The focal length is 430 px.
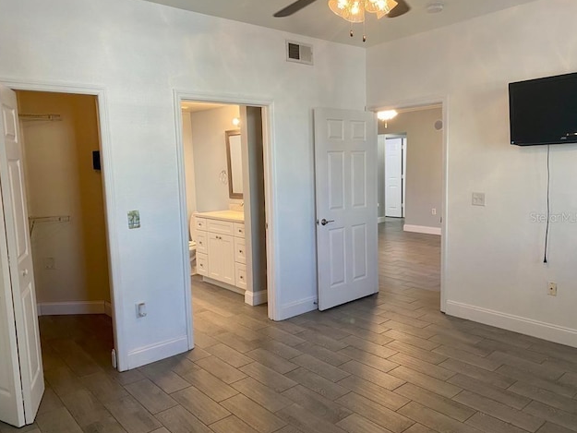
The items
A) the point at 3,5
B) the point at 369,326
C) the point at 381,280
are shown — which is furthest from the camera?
the point at 381,280

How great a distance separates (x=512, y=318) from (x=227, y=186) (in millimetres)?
3982

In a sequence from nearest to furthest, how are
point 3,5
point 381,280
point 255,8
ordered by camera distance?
point 3,5 → point 255,8 → point 381,280

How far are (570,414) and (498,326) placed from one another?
1.42m

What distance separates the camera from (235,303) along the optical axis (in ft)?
15.9

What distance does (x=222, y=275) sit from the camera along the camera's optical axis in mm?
5348

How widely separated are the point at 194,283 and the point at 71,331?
179 centimetres

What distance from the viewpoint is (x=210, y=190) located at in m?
6.65

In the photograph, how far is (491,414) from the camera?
258 centimetres

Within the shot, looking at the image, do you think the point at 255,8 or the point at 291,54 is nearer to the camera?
the point at 255,8

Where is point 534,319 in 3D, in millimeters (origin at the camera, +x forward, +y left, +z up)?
(3698, -2121, -893)

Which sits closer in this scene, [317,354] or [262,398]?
[262,398]

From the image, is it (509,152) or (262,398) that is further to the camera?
(509,152)

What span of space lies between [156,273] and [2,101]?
1.59 m

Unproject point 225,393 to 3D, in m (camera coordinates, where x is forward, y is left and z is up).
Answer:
(2.91, 0.43, -1.20)

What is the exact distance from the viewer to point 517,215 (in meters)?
3.73

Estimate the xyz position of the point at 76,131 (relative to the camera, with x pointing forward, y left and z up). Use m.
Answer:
(4.53, 2.24, 0.90)

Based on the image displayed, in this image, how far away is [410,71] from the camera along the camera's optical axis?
14.4 ft

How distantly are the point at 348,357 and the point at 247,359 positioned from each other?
802mm

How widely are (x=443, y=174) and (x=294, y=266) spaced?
1.73m

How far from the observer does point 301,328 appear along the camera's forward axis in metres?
4.07

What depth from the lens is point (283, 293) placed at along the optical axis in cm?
428

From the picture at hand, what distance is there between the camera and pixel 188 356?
3.52 metres
